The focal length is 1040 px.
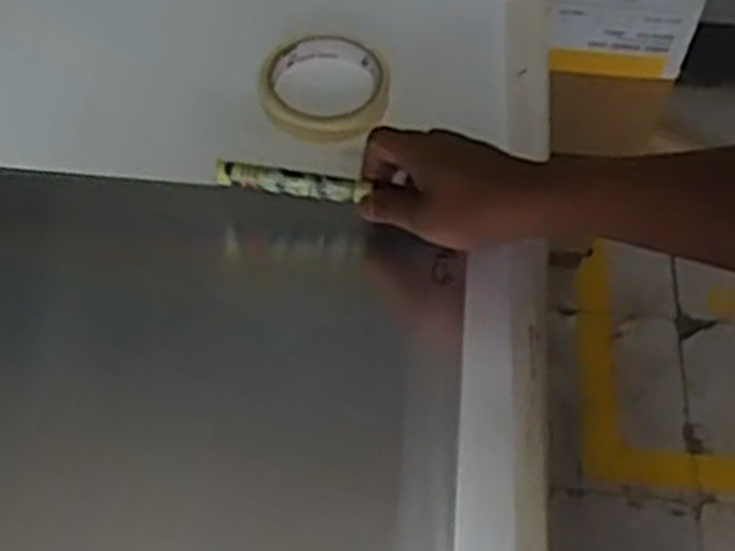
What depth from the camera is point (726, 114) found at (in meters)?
1.78

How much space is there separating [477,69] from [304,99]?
0.423ft

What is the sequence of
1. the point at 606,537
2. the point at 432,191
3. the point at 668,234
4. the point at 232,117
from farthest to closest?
1. the point at 606,537
2. the point at 232,117
3. the point at 432,191
4. the point at 668,234

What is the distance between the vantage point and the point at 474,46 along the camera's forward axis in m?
0.76

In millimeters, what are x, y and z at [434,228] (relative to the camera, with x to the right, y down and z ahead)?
(38, -27, 592)

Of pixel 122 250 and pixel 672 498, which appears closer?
pixel 122 250

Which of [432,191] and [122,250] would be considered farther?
[122,250]

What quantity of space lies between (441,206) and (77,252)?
28.0cm

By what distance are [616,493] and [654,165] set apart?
3.167 ft

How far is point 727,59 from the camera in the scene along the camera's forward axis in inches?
67.35

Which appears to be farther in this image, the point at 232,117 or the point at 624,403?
the point at 624,403

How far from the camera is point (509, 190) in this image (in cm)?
56.2

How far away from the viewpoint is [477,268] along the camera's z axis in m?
0.64

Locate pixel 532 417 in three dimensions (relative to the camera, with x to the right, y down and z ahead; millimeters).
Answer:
(95, 81, 605)

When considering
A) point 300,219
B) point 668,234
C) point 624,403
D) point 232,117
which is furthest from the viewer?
point 624,403

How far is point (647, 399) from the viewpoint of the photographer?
150.7 cm

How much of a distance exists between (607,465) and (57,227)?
958 millimetres

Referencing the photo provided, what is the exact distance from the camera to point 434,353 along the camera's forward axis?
27.87 inches

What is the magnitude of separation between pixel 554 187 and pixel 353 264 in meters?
0.18

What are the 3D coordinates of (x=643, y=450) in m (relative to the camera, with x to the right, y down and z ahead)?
(0.382, 0.241, 1.458)

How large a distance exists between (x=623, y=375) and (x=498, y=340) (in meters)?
0.95

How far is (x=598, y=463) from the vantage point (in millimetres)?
1442

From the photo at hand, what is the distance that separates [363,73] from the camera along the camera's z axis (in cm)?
74.2
